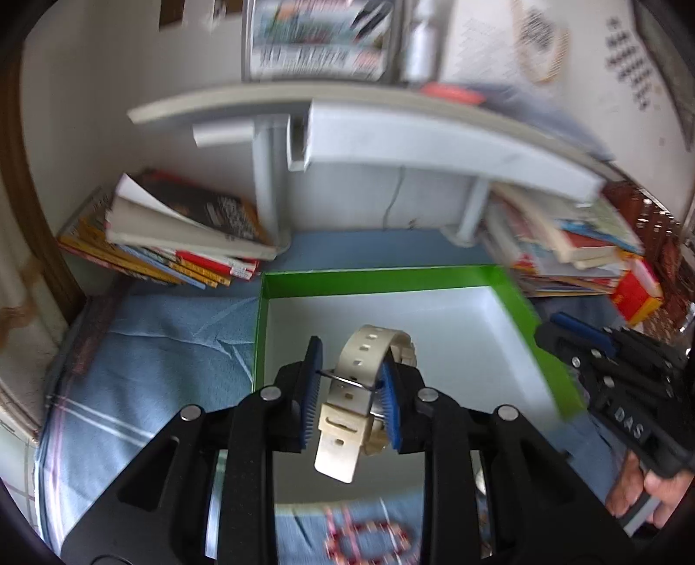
**Does the spot at pixel (126, 300) sit beyond the 12 centimetres mark from the camera? Reply YES or NO.**
YES

**Need the closer of the spot at pixel (245, 275) and the spot at pixel (278, 229) to the camera.**
The spot at pixel (245, 275) is closer.

**closer one? the spot at pixel (313, 327) / the spot at pixel (284, 229)**
The spot at pixel (313, 327), by the look of it.

**For my depth test, please say which of the spot at pixel (301, 478) and the spot at pixel (262, 230) is the farther object.**
The spot at pixel (262, 230) is the more distant one.

**What's the as-the-crow-flies distance from the spot at pixel (262, 230) to the spot at pixel (126, 300)? Answer in cm.**
approx 23.2 centimetres

**Checking: how far is the spot at pixel (284, 229) from the spot at pixel (278, 229)? Answer in cm.**
I get 3.8 centimetres.

**Tell me how far it is between the spot at pixel (301, 478) and the spot at pixel (313, 327). Answer in cm.**
I'd say 14.9 centimetres.

